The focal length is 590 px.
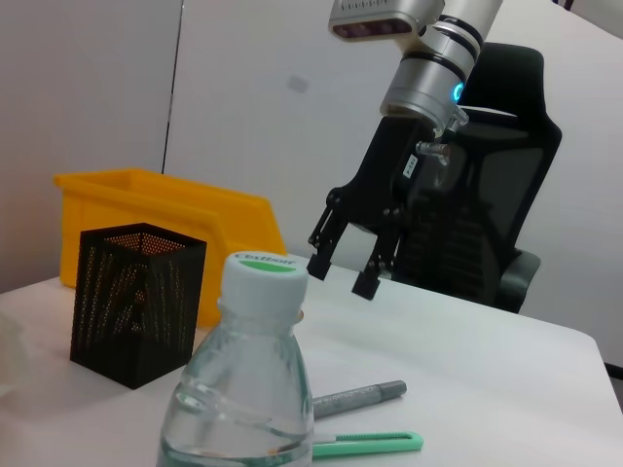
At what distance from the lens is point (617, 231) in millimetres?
2256

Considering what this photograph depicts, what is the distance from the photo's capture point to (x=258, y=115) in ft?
3.086

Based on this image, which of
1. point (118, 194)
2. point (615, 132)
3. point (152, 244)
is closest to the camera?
point (152, 244)

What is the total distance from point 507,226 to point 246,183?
100.0 cm

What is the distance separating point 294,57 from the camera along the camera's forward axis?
35.76 inches

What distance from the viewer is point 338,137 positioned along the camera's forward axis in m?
0.916

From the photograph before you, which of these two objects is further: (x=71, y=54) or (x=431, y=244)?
(x=431, y=244)

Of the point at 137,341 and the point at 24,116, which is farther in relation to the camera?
the point at 24,116

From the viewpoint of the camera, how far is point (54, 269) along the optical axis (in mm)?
753

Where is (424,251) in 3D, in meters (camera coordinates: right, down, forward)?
(0.367, 0.048, 1.816)

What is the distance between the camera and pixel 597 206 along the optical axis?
7.364 feet

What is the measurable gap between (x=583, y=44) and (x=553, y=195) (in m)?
0.542

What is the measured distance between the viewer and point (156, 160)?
38.07 inches

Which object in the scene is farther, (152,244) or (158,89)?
(158,89)

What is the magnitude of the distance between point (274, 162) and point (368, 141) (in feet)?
0.510

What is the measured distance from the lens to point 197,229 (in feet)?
1.873

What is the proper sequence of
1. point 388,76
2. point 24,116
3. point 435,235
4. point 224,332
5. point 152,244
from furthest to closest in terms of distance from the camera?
point 435,235 → point 388,76 → point 24,116 → point 152,244 → point 224,332

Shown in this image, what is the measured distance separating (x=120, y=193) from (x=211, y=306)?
144 mm

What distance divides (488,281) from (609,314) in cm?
93.1

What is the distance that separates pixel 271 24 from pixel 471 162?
41.08 inches

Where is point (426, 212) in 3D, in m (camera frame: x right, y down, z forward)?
(0.376, -0.072, 1.831)

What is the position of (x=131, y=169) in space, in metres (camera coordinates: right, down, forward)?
(-0.210, -0.080, 0.722)

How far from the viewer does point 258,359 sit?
0.208m
